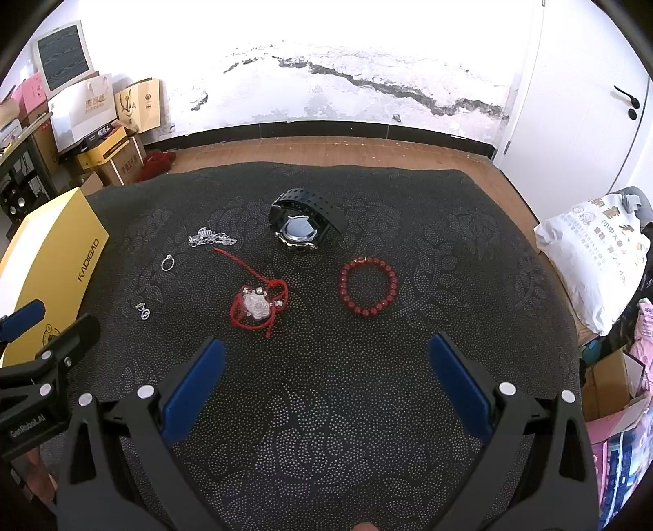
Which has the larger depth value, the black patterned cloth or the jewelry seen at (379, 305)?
the jewelry
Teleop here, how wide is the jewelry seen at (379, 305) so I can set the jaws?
59 millimetres
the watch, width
62 millimetres
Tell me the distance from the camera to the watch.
233 millimetres
